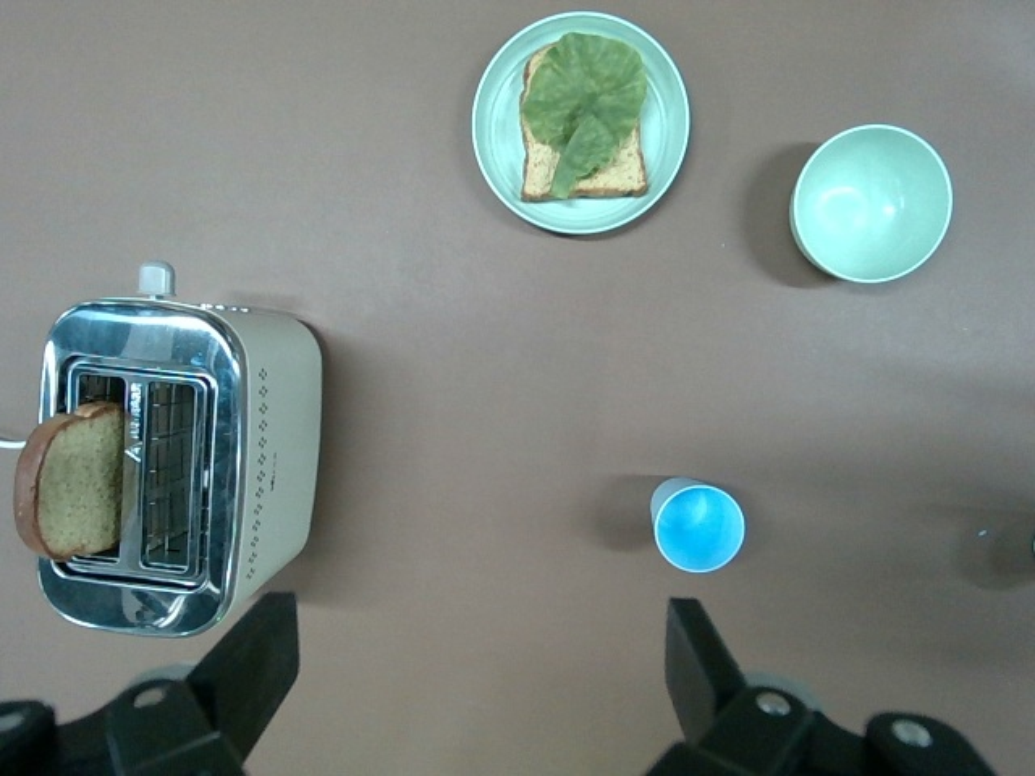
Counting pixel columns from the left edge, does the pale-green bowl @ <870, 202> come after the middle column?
yes
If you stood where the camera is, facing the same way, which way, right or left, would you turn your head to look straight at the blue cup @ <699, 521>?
right
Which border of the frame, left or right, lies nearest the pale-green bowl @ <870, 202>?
right
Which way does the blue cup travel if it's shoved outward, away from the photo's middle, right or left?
right
